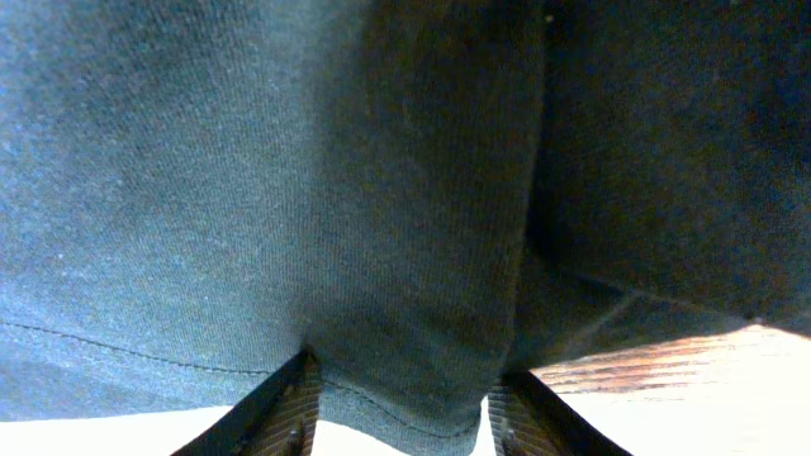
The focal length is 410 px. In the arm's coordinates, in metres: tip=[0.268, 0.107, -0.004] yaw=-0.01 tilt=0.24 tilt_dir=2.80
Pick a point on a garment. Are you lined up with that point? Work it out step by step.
Garment: pixel (469, 191)
Where the gripper would land: (402, 372)
Error right in the image ≈ 0.014 m
Error up in the image ≈ 0.045 m
Image right, in the arm's axes = (cos(yaw), sin(yaw)) = (cos(-0.01), sin(-0.01)) = (1.000, -0.010)
Image up, in the arm's axes = (-sin(yaw), cos(yaw)) = (0.010, 1.000)
Move = error right × image right + error up × image up = 0.014 × (1.000, -0.010) + 0.045 × (0.010, 1.000) = (0.014, 0.045) m
Target = tip + move = (0.268, 0.107) + (0.014, 0.045) = (0.282, 0.152) m
Length of the move = √(0.014² + 0.045²) = 0.047 m
Lined up (within 0.02 m)? 0.047 ≥ 0.02, so no
